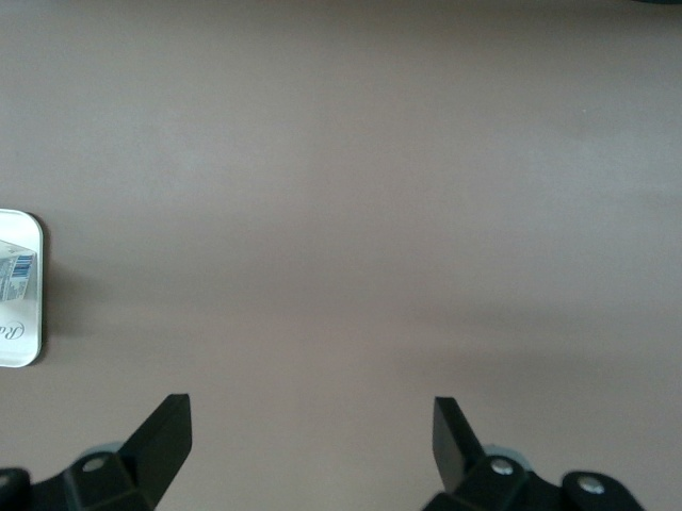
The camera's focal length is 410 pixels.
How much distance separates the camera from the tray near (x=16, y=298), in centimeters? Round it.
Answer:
55 centimeters
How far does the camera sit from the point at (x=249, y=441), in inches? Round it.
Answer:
23 inches
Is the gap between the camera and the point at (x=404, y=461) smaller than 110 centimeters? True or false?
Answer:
true
